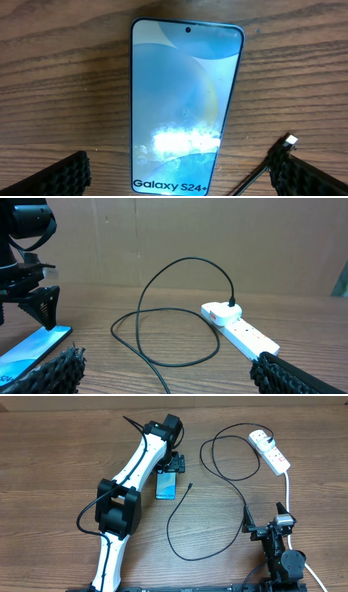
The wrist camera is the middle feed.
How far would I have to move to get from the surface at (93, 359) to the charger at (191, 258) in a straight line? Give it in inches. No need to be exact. 16 in
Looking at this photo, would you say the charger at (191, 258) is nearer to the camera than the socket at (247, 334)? nope
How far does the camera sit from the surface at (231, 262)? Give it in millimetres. 583 mm
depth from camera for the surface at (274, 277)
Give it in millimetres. 589 mm
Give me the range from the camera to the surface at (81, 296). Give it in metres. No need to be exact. 0.57 m
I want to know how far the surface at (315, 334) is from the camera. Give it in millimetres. 408 mm
